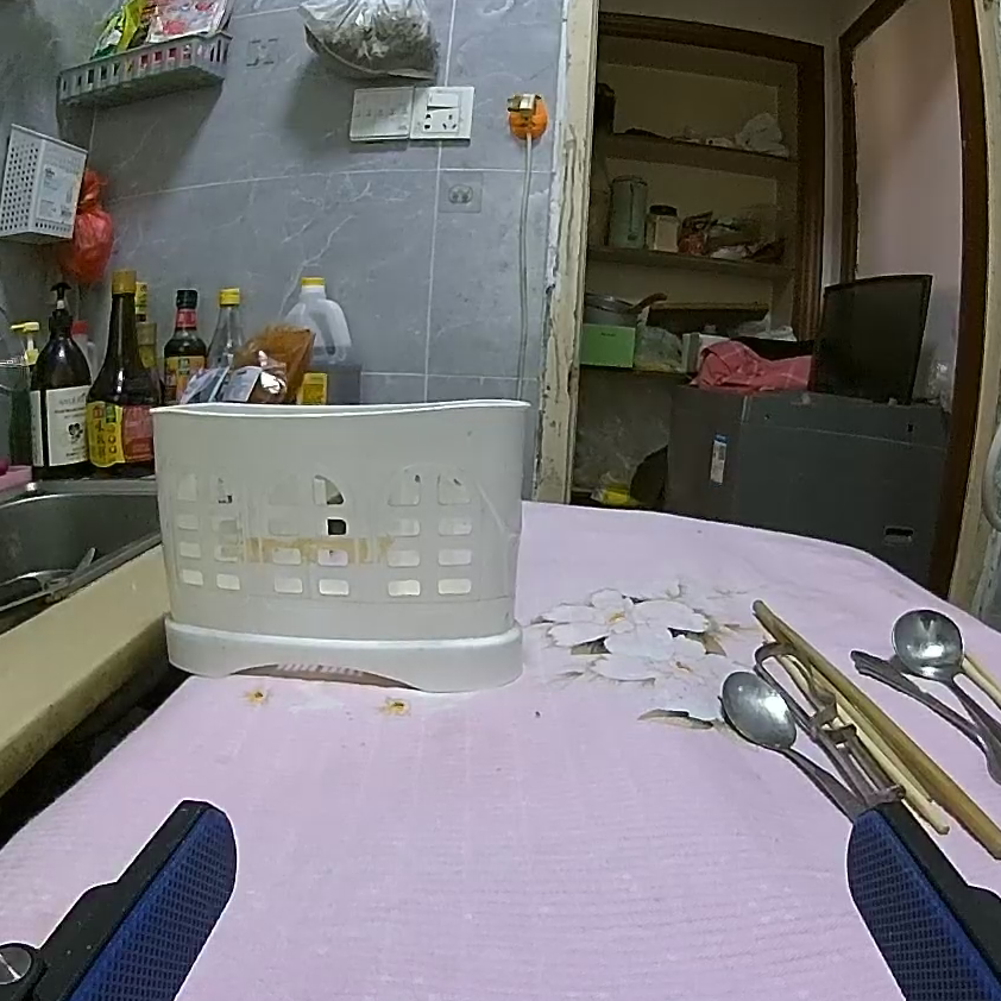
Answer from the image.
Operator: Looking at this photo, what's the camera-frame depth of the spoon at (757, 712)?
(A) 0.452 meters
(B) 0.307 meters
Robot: B
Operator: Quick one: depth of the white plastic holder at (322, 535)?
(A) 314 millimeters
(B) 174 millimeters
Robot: A
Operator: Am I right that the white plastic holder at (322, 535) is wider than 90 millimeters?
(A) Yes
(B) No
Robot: A
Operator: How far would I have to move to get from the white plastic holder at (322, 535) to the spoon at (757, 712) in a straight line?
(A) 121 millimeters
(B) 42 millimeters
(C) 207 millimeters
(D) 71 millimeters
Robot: C
